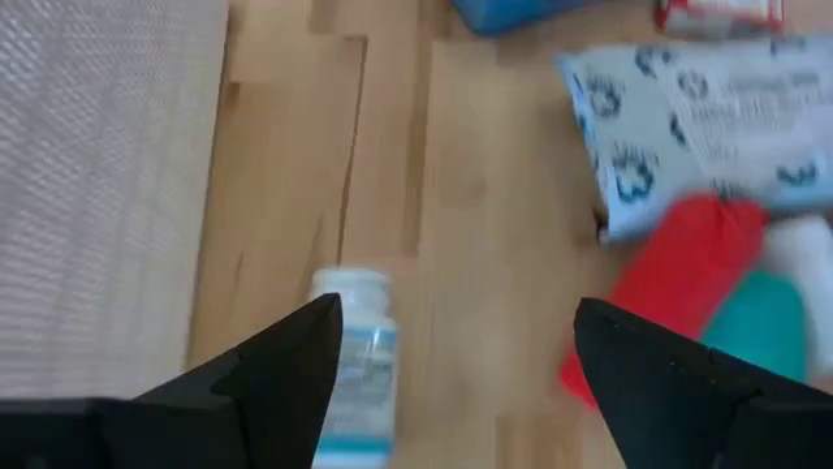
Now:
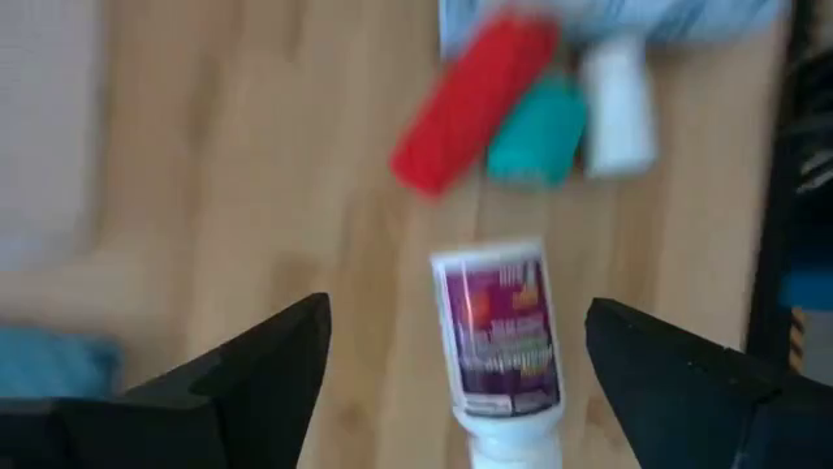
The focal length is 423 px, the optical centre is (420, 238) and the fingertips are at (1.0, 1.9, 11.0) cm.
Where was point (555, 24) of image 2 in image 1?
[749, 205]
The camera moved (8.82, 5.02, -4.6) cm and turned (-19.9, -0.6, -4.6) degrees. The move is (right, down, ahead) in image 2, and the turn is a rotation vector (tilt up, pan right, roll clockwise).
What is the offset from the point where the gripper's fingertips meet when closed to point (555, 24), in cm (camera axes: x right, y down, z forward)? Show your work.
Match in image 1: (749, 205)
Lens distortion: small
Without the rotation = (749, 205) rotated by (19.9, 0.6, 4.6) degrees = (792, 76)
Shift in x = 792 - 555 = 237 px
Pixels from centre = 792 - 420 = 372 px
Depth = (focal length * move right - pixels from centre * move ahead) / shift = (423 * 8.82 - 372 * (-4.6)) / 237 = (3730.86 - (-1711.2)) / 237 = 5442.06 / 237 = 23.0 cm
Right of the camera ≈ 7.4 cm
Down from the camera ≈ -11.8 cm
Offset = (right, down, depth) - fingertips = (7.4, -11.8, 23.0) - (1.0, 1.9, 11.0) = (6.4, -13.7, 12.0) cm
Between the fingers? no
